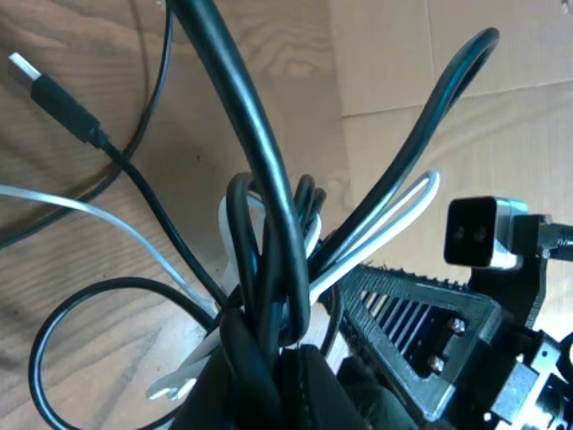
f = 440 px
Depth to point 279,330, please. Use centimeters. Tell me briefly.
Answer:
Its depth is about 8.6 centimetres.
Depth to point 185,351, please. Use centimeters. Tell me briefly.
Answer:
Its depth is about 32.1 centimetres.
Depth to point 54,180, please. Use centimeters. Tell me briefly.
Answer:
Its depth is about 22.4 centimetres.
